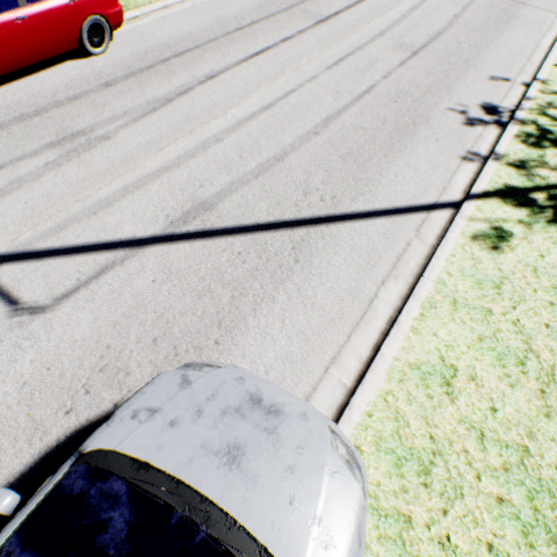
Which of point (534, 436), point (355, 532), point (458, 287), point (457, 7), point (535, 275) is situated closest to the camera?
point (355, 532)

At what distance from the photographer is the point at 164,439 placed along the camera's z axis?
2362 mm

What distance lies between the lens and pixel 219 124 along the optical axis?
6.66 m

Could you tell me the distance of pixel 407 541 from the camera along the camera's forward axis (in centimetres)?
306

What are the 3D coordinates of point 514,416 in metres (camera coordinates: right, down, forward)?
(2.35, 1.39, 3.90)

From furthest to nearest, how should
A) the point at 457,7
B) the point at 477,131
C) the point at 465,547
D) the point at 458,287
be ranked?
the point at 457,7 → the point at 477,131 → the point at 458,287 → the point at 465,547

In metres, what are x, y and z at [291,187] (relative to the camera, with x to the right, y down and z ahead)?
(0.18, -1.41, 5.83)

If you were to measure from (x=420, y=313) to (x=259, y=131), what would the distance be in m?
4.23

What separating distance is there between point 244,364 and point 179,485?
5.85 feet

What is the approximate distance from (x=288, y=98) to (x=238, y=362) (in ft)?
19.1

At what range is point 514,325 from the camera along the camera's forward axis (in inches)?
182

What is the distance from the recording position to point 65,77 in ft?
23.1

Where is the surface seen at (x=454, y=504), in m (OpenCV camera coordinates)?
(1.50, 1.96, 3.29)

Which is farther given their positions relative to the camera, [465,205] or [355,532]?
[465,205]

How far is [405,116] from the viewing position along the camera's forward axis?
7.66 m

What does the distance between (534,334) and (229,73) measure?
7.22 meters

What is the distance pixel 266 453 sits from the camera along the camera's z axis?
7.95ft

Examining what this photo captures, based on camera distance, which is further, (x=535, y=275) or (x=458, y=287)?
(x=535, y=275)

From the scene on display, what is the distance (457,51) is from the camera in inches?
397

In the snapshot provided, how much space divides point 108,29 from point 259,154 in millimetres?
4711

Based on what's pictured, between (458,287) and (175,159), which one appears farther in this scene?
(175,159)

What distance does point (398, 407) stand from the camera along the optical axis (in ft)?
12.3

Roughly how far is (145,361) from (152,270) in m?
1.21
